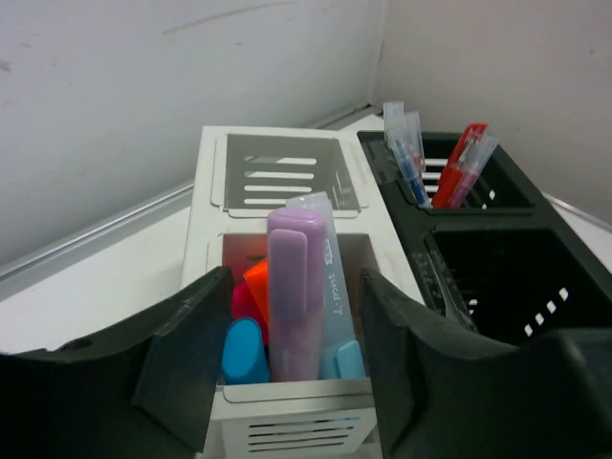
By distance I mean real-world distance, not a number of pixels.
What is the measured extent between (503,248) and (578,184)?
38.4 cm

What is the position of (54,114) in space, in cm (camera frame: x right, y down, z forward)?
(-21.2, -10.0, 30.8)

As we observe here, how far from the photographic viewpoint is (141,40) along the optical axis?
0.329 m

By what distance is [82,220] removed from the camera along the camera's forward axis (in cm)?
37.1

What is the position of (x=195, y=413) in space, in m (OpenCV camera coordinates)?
(-0.032, 0.050, 0.104)

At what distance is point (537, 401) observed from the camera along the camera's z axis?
40 millimetres

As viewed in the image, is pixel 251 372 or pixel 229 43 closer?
pixel 251 372

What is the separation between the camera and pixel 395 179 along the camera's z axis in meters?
0.229

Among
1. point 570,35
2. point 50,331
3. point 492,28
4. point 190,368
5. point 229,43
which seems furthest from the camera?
point 492,28

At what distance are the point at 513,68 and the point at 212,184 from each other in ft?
1.543

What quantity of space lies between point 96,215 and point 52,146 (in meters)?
0.082

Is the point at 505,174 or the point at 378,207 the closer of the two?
the point at 378,207

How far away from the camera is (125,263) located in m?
0.320

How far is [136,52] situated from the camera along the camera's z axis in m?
0.330

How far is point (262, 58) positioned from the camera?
0.438 meters

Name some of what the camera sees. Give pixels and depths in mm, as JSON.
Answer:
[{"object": "black box", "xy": [497, 277], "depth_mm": 237}, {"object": "purple highlighter", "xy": [292, 306], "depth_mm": 142}]

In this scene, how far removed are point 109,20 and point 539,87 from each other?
495 mm

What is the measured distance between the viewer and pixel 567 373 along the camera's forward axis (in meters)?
0.035
